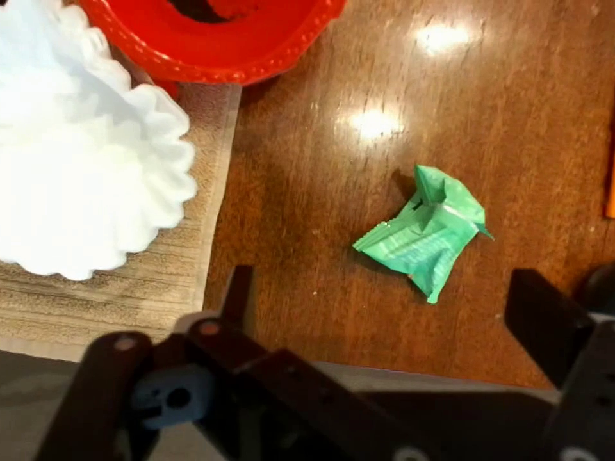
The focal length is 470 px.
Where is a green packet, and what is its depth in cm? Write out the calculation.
Pixel: (417, 242)
Opposite edges: (398, 271), (465, 188)
Size in pixels = sqrt((465 - 398)^2 + (271 - 188)^2) = 107 px
True size: about 6.7 cm
Distance from the camera = focal length * true size / size in pixels = 470 * 6.7 / 107 = 29.4 cm
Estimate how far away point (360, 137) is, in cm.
32.4
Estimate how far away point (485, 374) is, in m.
0.346
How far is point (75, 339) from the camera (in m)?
0.319
